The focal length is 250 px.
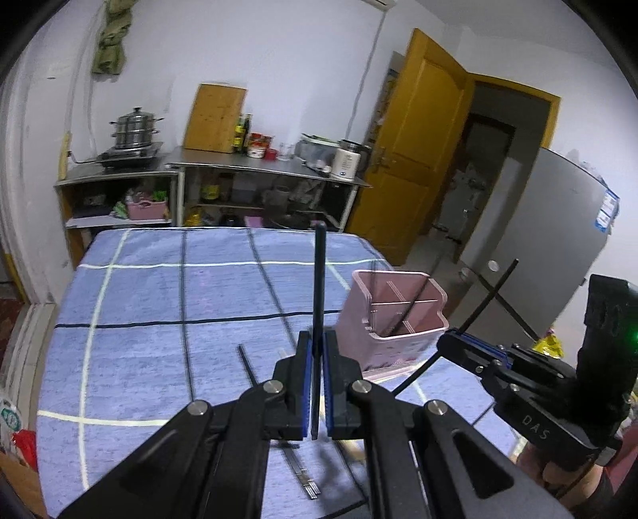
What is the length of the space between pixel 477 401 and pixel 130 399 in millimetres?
555

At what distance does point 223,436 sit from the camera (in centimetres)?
6.0

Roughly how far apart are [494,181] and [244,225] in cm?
289.0

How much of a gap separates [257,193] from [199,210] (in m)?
0.405

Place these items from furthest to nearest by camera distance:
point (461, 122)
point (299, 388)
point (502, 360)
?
point (461, 122) > point (502, 360) > point (299, 388)

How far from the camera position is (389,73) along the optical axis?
136.5 cm

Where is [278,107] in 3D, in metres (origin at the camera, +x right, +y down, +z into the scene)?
(-0.238, -1.089, 1.327)

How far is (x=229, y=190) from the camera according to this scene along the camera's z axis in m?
1.441

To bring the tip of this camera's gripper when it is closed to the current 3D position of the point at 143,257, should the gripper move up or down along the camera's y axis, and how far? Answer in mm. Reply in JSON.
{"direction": "up", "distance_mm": 70}

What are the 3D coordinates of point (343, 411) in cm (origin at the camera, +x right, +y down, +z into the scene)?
(0.9, 4.4, 6.9)

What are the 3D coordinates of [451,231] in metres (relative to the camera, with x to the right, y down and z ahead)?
(2.210, -0.698, 3.523)

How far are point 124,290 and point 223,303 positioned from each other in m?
0.190

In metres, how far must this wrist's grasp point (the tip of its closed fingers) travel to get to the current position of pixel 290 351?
0.241

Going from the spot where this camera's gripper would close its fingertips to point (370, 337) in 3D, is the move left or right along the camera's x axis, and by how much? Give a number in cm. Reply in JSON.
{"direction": "right", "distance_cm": 6.5}

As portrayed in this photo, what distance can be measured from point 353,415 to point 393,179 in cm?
178.9

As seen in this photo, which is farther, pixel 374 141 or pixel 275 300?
pixel 374 141

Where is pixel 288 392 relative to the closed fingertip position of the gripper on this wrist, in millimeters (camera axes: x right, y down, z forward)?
(-9, 6, -53)

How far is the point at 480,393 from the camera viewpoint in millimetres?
356

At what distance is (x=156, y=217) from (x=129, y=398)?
1.091 meters

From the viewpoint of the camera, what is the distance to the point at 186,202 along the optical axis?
1320mm

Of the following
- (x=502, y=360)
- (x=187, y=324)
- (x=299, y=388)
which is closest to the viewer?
(x=299, y=388)

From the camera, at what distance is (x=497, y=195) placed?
89.15 inches

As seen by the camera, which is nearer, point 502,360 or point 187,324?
point 502,360

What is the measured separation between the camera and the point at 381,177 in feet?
5.090

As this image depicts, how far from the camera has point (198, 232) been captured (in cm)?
53.4

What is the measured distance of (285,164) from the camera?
1349mm

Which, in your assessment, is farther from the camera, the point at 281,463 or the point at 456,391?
the point at 456,391
